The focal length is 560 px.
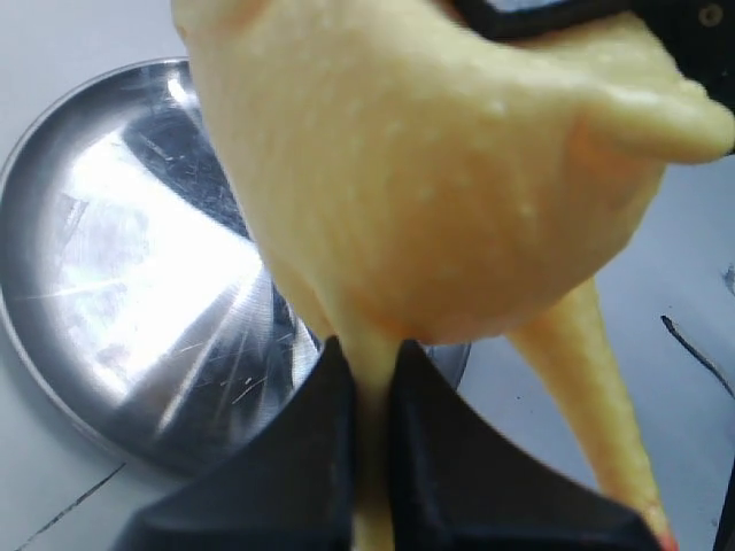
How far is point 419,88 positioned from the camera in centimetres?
9.2

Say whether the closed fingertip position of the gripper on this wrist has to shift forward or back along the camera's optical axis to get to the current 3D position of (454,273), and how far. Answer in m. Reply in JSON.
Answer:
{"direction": "back", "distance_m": 0.019}

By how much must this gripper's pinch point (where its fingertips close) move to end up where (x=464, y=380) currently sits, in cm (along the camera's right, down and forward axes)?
(5.7, 4.6, 21.6)

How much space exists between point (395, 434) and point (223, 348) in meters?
0.218

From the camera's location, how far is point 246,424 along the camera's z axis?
0.267m

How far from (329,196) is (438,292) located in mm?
27

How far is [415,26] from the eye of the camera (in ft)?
0.310

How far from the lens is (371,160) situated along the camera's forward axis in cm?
9.9

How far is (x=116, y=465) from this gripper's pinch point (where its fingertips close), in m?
0.169

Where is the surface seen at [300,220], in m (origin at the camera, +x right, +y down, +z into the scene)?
(-0.013, -0.006, 0.113)

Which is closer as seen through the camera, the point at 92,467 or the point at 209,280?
the point at 92,467

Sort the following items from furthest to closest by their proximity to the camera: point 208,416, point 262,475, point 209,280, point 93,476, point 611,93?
point 209,280, point 208,416, point 93,476, point 611,93, point 262,475

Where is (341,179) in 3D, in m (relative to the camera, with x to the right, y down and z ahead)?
(-0.004, -0.013, 0.103)

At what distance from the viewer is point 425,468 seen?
2.67 inches

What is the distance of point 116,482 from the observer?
236 millimetres

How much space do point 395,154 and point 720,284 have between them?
52.5 cm

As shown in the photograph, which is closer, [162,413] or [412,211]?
[412,211]

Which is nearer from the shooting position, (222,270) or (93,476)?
(93,476)

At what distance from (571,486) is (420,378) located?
0.112 feet

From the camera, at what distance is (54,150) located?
0.921 feet

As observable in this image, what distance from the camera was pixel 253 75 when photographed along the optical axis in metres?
0.111

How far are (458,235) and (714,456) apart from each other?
1.348 ft

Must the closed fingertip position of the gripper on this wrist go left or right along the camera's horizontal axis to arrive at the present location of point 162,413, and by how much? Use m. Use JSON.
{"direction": "left", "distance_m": 0.092}

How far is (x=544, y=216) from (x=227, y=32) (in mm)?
71

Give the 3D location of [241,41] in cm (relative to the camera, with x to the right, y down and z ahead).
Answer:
(-2.4, -4.1, 11.2)

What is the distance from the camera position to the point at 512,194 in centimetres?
9.3

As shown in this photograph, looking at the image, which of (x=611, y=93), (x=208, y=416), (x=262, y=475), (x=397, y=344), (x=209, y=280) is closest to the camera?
(x=262, y=475)
